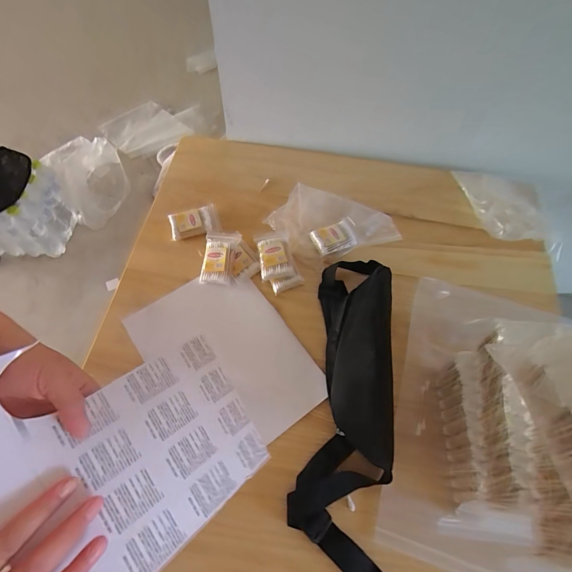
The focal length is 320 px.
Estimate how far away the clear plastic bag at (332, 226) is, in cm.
61.1
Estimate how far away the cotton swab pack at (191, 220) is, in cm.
61.8
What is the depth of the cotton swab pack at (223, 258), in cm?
58.3
